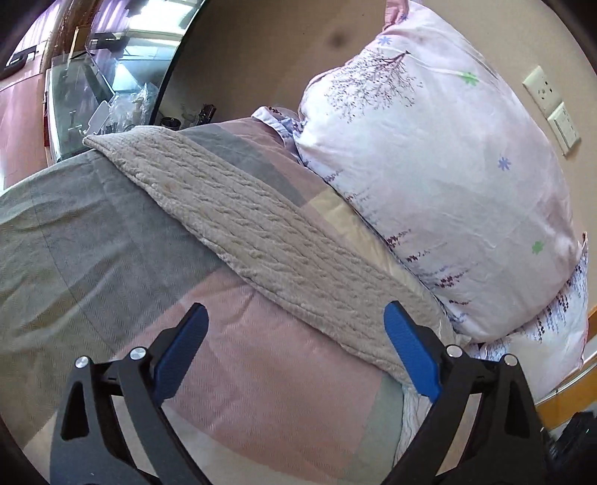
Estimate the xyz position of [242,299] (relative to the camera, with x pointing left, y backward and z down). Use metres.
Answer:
(0.037, -0.152, 0.038)

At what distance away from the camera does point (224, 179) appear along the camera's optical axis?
19.6cm

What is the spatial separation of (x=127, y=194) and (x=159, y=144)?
6.7 cm

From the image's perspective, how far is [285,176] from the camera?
10.33 inches

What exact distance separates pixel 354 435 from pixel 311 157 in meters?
0.334

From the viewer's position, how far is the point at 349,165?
11.44 inches

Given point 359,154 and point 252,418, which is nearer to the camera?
point 252,418

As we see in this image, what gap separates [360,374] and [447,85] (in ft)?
1.154

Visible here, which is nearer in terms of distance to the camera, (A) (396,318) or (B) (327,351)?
(A) (396,318)

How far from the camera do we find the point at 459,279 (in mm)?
277

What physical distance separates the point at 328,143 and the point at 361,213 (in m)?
0.108

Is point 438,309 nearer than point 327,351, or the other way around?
point 327,351

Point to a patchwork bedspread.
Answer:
(93, 239)

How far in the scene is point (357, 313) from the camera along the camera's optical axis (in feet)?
0.653

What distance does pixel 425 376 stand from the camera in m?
0.065

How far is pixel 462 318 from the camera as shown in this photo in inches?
12.21

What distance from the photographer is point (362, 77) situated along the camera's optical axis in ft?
0.808

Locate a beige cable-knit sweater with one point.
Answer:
(269, 243)

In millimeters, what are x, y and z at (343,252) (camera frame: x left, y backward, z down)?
(-49, -244, 9)
